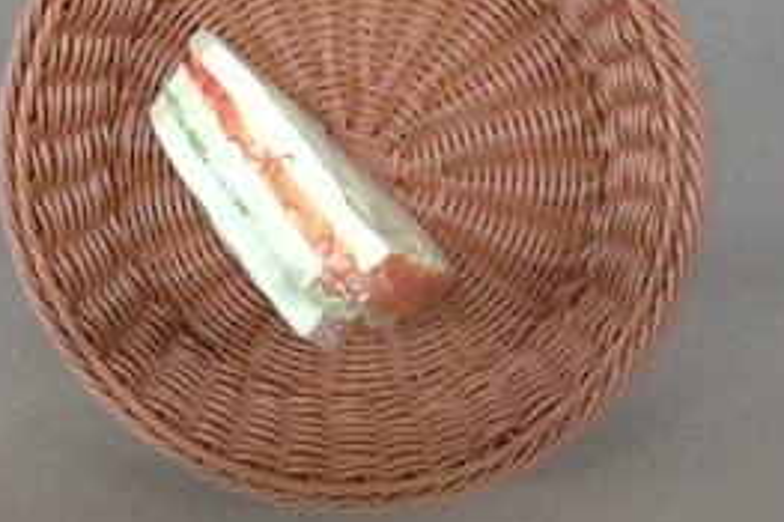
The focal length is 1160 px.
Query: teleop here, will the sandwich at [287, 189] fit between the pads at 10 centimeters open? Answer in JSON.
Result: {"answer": true}
